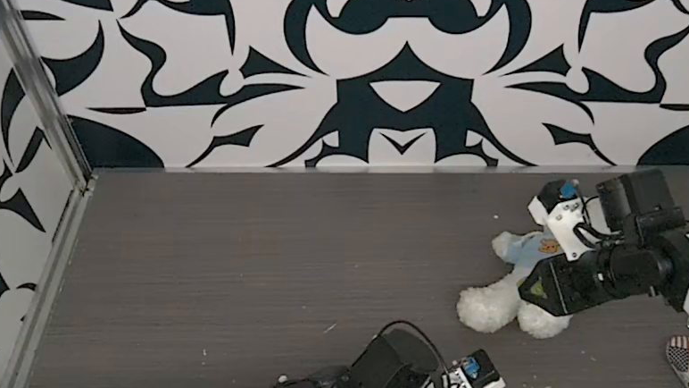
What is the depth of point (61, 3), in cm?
100.5
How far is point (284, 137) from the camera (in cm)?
121.9
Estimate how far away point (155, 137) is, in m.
1.21
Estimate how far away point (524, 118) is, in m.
1.20
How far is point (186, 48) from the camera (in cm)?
107.5
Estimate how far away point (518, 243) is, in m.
1.07
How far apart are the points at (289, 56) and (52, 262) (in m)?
0.54
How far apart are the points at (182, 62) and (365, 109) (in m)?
0.31
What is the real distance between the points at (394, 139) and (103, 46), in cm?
50.3
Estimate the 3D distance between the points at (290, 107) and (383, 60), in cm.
18.5
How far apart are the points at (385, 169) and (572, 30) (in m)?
0.41
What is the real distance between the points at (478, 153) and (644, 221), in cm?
62.8
